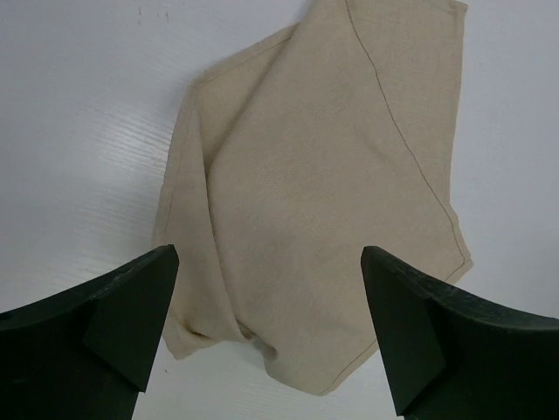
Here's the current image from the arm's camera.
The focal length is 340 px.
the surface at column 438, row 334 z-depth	7.8 cm
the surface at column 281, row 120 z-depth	30.5 cm
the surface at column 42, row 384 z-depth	6.7 cm
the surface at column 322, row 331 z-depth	33.0 cm
